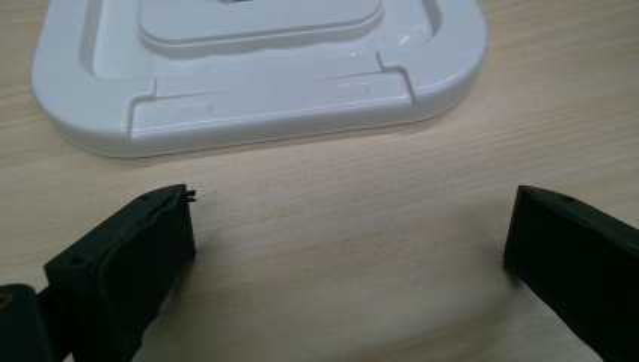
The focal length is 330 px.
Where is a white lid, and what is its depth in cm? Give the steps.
Pixel: (258, 68)
Edge pixels: (32, 79), (473, 79)
Apparent size = 473 - 32 = 441 px
True size ≈ 16.0 cm
Distance from the camera = focal length * true size / apparent size = 330 * 16.0 / 441 = 12.0 cm
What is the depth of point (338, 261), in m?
0.10
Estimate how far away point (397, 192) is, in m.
0.11
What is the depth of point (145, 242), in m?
0.07
